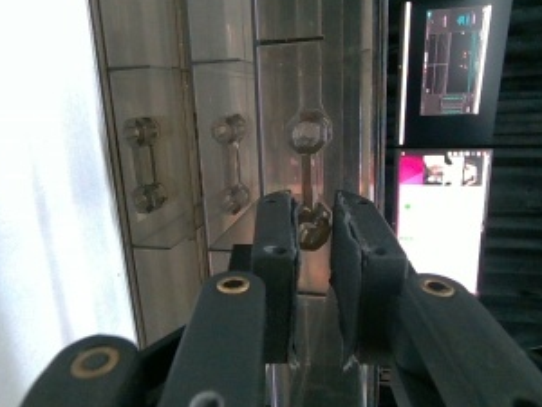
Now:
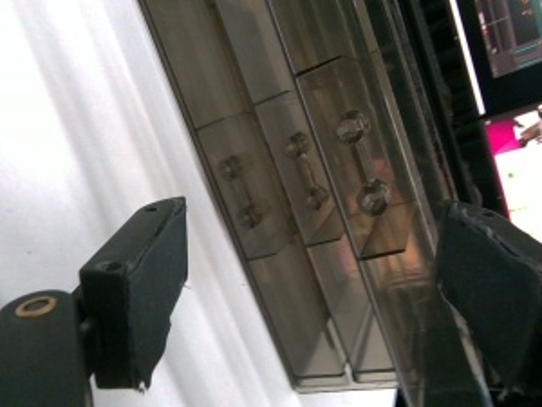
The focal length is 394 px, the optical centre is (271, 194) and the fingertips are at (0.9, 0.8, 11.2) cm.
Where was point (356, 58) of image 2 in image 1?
[342, 49]
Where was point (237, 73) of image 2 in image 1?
[183, 16]
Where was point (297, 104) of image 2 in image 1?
[247, 79]
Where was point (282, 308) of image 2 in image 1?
[159, 312]
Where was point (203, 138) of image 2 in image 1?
[115, 82]
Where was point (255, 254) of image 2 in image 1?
[144, 242]
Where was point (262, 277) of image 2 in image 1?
[146, 272]
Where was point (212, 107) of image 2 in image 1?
[139, 48]
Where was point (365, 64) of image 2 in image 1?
[349, 60]
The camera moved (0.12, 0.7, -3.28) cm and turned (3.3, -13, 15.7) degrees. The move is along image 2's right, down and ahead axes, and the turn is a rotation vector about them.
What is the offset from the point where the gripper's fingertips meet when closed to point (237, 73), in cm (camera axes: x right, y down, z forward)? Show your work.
Match in image 1: (183, 16)
Lens distortion: small
With the camera's turn undone = (183, 16) rotated by (-3.3, 13, -15.7) degrees = (235, 65)
Shift in y = 65 - 73 = -8 px, too small to triangulate
Depth by eye ~ 17.7 cm
Right of the camera = (x - centre x) * depth / focal length = (237 - 271) * 17.7 / 394 = -1.5 cm
Down from the camera = (y - centre y) * depth / focal length = (73 - 194) * 17.7 / 394 = -5.4 cm
From the fingertips = (right, down, depth) - fingertips = (-1.5, -5.4, 17.7) - (0.9, 0.8, 11.2) = (-2.4, -6.2, 6.5) cm
Between the fingers? no
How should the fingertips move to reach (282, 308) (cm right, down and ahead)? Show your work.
Match in image 1: (159, 312)
Lens distortion: small
With the camera's turn undone = (159, 312) rotated by (-3.3, 13, -15.7) degrees = (287, 347)
Shift in y = 347 - 308 = 39 px
Pixels from centre = 347 - 194 = 153 px
Depth = (focal length * move down - pixels from centre * move ahead) / shift = (394 * 0.7 - 153 * (-3.28)) / 39 = (275.8 - (-501.84)) / 39 = 777.64 / 39 = 19.9 cm
Right of the camera = (x - centre x) * depth / focal length = (282 - 271) * 19.9 / 394 = 0.6 cm
Down from the camera = (y - centre y) * depth / focal length = (308 - 194) * 19.9 / 394 = 5.8 cm
From the fingertips = (right, down, depth) - fingertips = (0.6, 5.8, 19.9) - (0.9, 0.8, 11.2) = (-0.3, 5.0, 8.7) cm
Between the fingers? no
